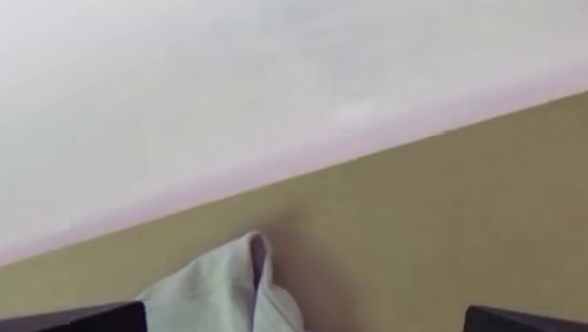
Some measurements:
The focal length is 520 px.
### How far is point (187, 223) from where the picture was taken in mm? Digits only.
337

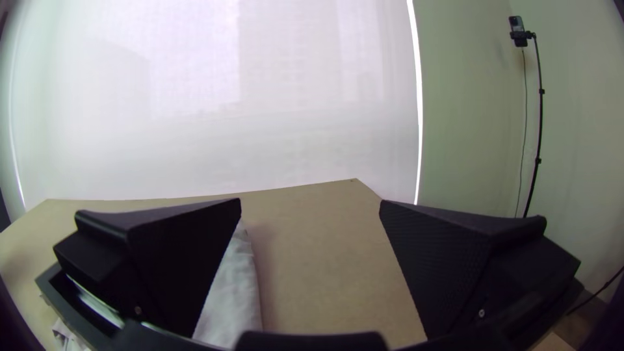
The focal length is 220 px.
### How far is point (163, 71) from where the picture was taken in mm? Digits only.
475

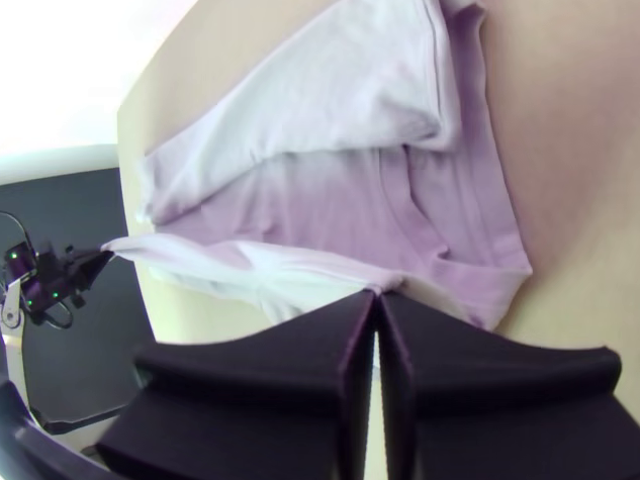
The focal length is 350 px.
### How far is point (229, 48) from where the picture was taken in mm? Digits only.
331

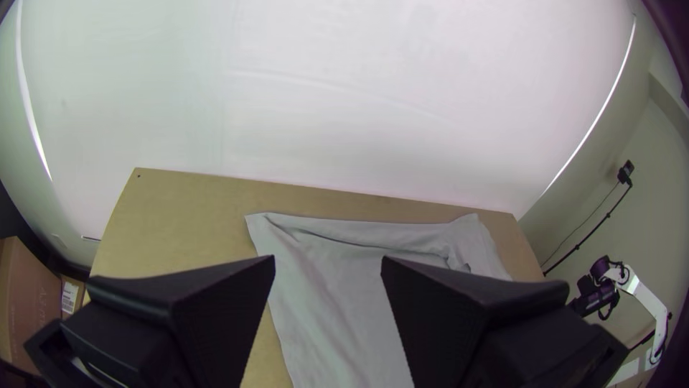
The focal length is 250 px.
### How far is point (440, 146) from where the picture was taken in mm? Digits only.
547

